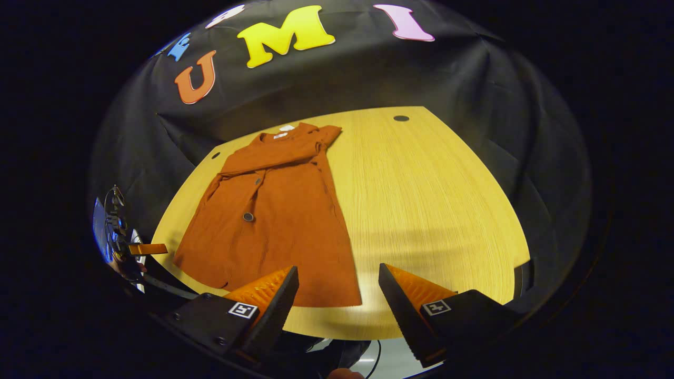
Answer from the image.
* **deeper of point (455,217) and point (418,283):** point (455,217)
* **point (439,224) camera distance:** 208 mm
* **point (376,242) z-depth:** 214 mm
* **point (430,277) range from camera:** 163 mm
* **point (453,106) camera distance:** 472 mm
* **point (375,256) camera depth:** 203 mm
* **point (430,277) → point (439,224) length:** 87 mm
